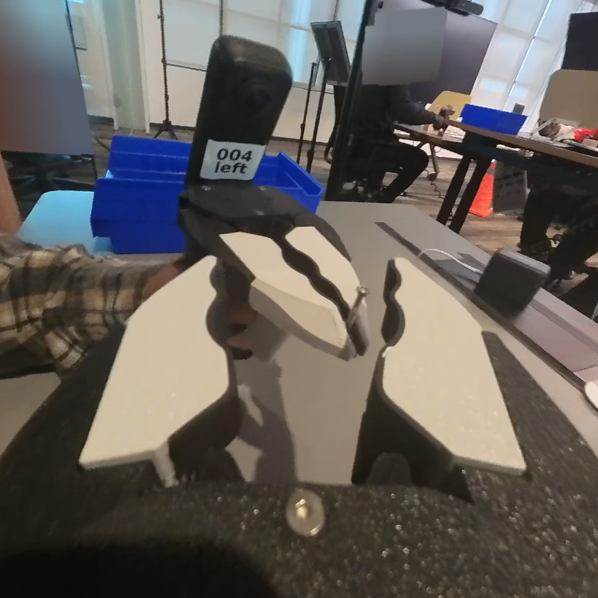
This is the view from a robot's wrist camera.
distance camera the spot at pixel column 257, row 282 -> 15.5 centimeters
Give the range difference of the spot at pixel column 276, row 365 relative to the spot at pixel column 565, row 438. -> 25.7 centimeters
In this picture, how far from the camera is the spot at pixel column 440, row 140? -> 217.4 centimeters
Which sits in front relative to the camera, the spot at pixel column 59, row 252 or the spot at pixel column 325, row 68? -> the spot at pixel column 59, row 252
